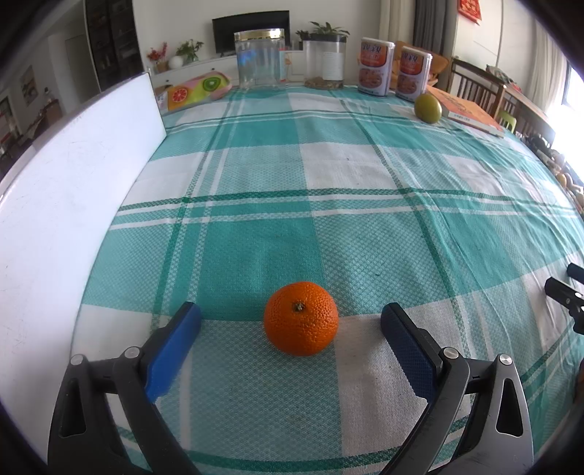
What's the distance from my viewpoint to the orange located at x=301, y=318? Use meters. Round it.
about 0.09 meters
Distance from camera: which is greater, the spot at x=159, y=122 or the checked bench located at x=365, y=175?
the spot at x=159, y=122
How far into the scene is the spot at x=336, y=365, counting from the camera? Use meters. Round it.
about 0.10 meters
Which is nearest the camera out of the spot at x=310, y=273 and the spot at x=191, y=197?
the spot at x=310, y=273
